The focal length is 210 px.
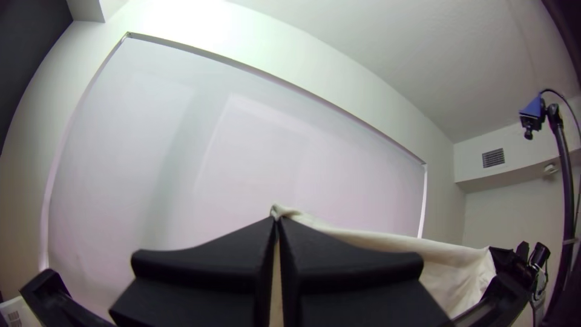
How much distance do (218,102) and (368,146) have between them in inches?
28.47

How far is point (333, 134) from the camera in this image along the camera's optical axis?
0.899 meters

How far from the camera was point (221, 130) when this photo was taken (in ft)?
2.451

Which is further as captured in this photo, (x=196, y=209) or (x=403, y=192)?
(x=403, y=192)

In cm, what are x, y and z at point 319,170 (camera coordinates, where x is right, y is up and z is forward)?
(17.8, -1.2, 84.6)

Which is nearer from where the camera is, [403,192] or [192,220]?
[192,220]

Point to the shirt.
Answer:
(447, 257)

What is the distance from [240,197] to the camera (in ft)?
2.397

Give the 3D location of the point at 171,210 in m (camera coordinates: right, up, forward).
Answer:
(-0.358, -0.147, 0.644)

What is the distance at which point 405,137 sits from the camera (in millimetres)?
1038

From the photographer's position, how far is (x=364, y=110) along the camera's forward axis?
954mm

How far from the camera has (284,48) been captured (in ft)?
2.835

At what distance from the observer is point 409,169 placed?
1035 millimetres

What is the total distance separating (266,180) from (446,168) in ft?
4.534

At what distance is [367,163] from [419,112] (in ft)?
2.228

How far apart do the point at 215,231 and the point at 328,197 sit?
1.521ft

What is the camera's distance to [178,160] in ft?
2.230

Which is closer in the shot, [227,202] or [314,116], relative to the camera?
[227,202]
